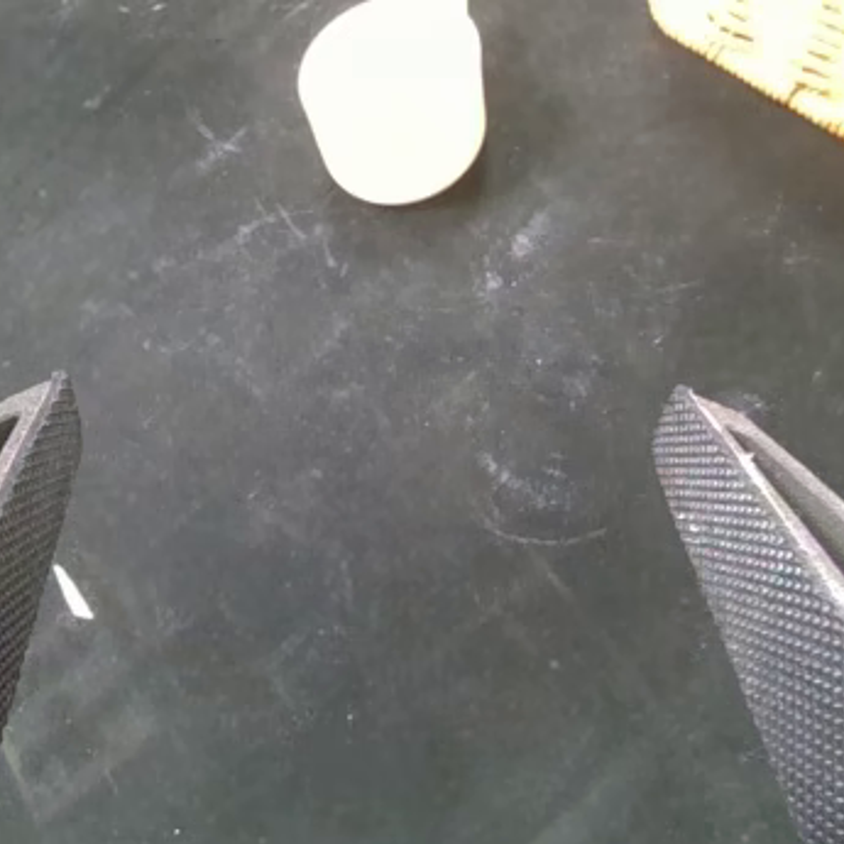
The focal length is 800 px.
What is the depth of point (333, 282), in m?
0.264
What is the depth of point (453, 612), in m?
0.219
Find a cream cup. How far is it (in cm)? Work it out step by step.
Location: (392, 99)
Edge pixels: (302, 102), (485, 102)
Size in pixels = 485 − 302 = 183 px
Physical size ≈ 5.7 cm
Depth = focal length × physical size / size in pixels = 800 × 5.7 / 183 = 24.9 cm
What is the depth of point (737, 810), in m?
0.185
